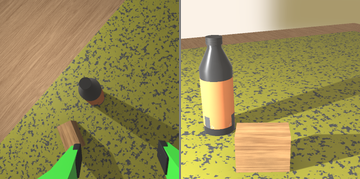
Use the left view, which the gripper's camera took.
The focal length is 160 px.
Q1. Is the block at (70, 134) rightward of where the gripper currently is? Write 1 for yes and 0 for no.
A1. 0

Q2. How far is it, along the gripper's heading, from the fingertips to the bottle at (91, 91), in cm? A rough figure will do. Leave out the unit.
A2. 27

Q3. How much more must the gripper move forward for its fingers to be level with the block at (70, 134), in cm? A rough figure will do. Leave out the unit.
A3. 30

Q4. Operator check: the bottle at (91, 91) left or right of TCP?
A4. left

